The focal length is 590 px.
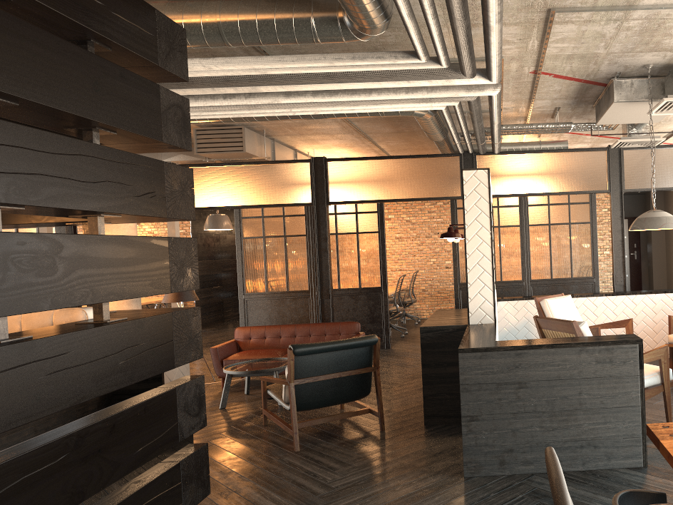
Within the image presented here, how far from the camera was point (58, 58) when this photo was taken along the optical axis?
276 cm

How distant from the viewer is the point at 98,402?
296 cm

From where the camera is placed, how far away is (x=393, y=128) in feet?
26.4

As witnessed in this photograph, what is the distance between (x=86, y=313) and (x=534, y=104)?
509cm

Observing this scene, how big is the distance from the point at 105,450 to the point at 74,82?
1522 mm

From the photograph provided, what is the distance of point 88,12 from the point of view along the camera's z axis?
2946 mm

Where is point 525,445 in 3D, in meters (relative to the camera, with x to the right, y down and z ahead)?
(1.16, 1.23, 3.58)

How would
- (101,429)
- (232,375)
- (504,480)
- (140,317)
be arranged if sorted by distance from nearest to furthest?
(101,429) < (140,317) < (504,480) < (232,375)

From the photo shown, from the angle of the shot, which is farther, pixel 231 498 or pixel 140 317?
pixel 231 498

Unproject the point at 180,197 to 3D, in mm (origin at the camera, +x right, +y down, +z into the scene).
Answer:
(-789, -290, 3566)

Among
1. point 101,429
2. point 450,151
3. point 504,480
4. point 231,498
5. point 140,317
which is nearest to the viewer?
point 101,429

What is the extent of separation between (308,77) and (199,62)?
0.69 meters

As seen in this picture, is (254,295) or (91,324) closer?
(91,324)

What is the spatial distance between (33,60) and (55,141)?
295 millimetres

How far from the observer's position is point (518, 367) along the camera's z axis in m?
3.59

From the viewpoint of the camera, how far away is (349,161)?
8.19 metres

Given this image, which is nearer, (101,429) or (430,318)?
(101,429)

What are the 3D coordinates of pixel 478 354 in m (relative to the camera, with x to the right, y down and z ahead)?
(0.87, 0.65, 3.66)

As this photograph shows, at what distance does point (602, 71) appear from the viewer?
5242 mm

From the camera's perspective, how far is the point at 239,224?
969 centimetres

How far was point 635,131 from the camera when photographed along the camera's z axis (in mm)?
6843

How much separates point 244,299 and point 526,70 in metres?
5.83

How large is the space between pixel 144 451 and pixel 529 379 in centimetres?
208
